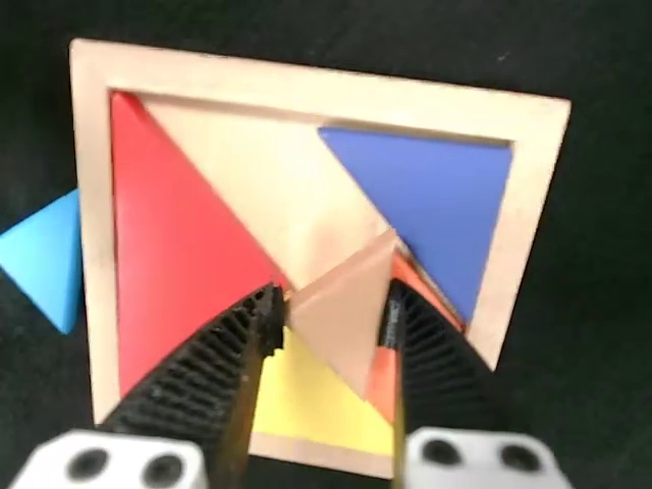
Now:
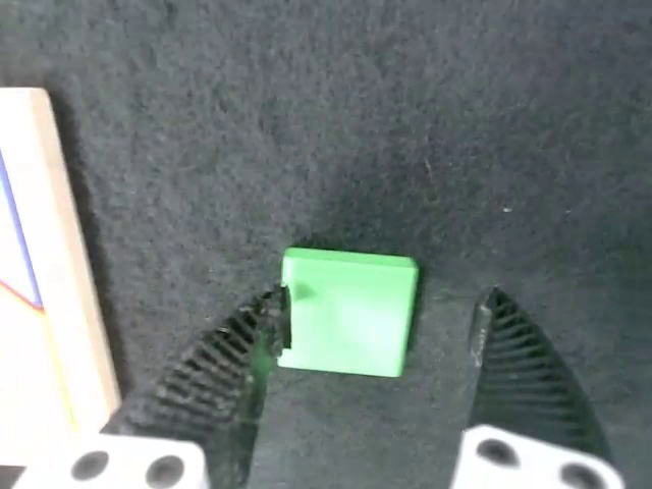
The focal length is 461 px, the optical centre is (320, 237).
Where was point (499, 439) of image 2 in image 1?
on the gripper
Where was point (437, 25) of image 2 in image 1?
out of view
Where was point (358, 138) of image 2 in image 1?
out of view
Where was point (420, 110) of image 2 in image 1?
out of view
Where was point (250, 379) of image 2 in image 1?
on the gripper
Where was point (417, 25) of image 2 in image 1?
out of view
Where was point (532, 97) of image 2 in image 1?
out of view
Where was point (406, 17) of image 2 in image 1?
out of view
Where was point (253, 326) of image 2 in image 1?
on the gripper
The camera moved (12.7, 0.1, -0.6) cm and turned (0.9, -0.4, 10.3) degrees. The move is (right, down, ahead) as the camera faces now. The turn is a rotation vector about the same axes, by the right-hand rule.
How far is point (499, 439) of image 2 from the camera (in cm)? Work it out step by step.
Same point in image 1: it moves with the camera, so can't triangulate
Depth by eye: about 7.7 cm
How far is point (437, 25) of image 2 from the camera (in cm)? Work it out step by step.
Same point in image 1: out of view, so can't triangulate
Depth by eye: about 11.1 cm
